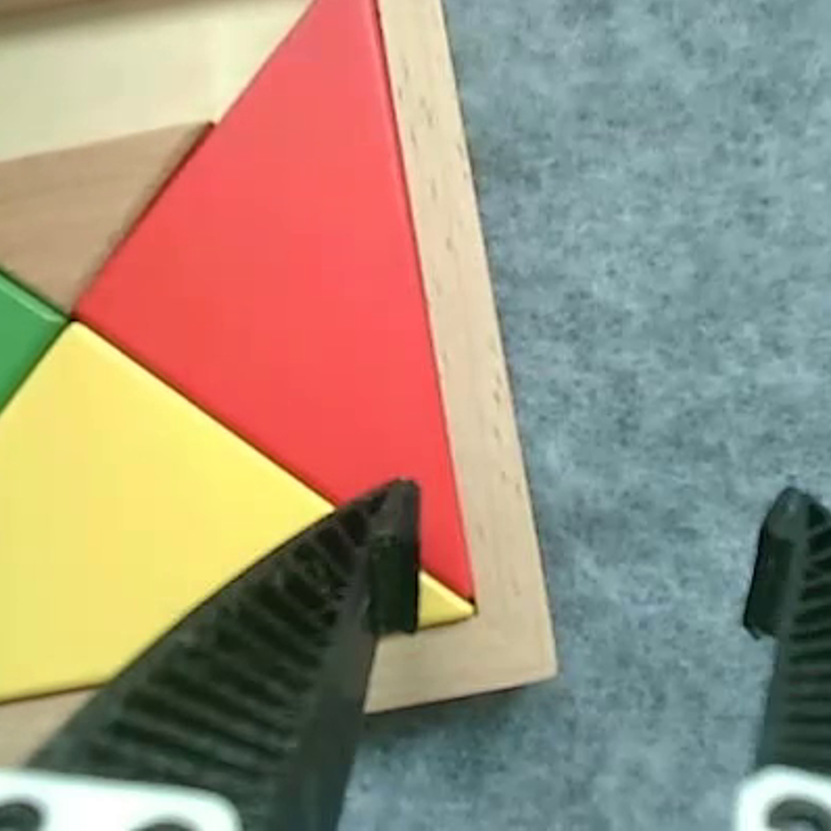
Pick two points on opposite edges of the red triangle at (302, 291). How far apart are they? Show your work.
Actual span ≈ 4.7 cm
Endpoints: (92, 326), (418, 272)
Apparent span = √((418 − 92)² + (326 − 272)²) = 330 px
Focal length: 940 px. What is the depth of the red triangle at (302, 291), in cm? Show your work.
Depth = focal length × actual span ÷ apparent span = 940 × 4.7 ÷ 330 = 13.4 cm
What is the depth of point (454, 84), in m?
0.149
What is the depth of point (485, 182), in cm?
14.7
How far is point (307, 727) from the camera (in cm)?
8.1
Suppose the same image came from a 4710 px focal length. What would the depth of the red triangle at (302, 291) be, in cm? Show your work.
Depth = focal length × actual span ÷ apparent span = 4710 × 4.7 ÷ 330 = 67.1 cm
